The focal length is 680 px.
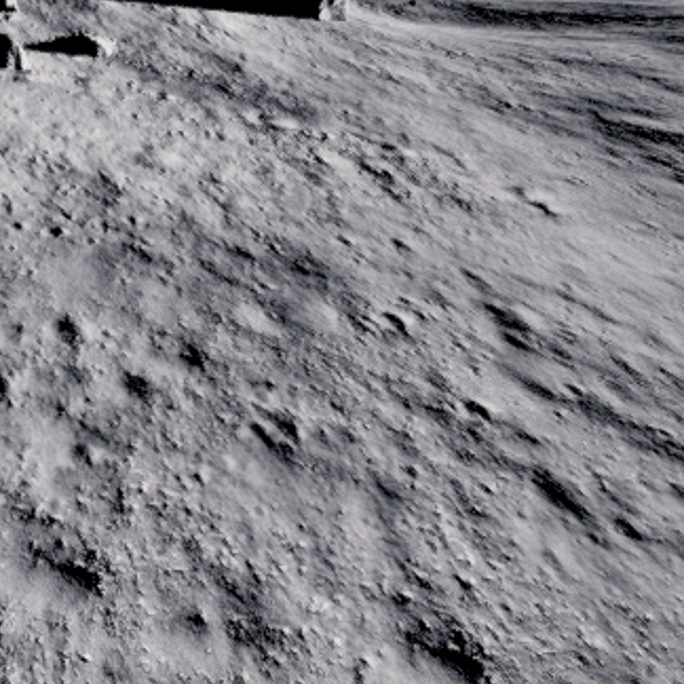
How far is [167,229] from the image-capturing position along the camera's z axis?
1476 cm

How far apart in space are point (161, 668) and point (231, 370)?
4.84 meters

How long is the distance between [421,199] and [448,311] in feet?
20.7

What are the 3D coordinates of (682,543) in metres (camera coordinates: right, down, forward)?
(4.50, 2.56, 9.71)

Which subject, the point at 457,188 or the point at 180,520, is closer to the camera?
the point at 180,520

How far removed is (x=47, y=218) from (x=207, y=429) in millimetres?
7117

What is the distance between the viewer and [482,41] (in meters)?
46.7

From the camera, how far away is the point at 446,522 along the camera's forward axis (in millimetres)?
9300

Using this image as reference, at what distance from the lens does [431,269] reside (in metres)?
15.6

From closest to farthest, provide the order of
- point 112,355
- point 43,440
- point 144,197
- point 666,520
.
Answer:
point 43,440, point 666,520, point 112,355, point 144,197

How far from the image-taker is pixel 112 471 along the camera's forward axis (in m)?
8.88

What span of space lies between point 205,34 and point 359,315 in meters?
24.1

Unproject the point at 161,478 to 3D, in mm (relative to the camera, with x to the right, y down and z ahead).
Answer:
(-2337, 1668, 8954)

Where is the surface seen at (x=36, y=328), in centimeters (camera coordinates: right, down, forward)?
(-498, -29, 1088)

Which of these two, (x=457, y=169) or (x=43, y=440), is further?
(x=457, y=169)

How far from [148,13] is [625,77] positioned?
90.1 feet

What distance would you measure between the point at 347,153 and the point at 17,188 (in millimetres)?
10679

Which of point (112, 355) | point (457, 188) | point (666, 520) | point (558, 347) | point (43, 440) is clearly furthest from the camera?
point (457, 188)

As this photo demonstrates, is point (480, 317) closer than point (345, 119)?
Yes

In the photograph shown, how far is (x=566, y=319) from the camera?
14529 millimetres

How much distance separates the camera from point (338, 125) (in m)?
24.1

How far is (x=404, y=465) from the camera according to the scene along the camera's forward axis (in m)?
10.0

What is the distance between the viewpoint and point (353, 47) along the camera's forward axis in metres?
35.8
